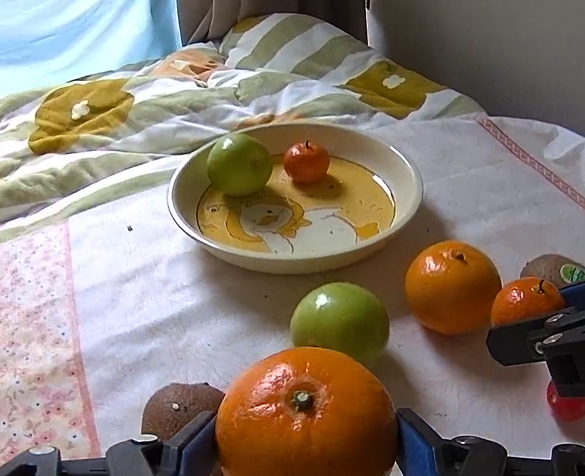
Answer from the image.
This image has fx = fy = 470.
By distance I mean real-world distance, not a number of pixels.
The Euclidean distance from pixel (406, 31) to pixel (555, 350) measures one hundred forty-three centimetres.
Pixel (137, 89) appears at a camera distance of ninety-six centimetres.
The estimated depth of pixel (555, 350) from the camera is twelve centimetres.
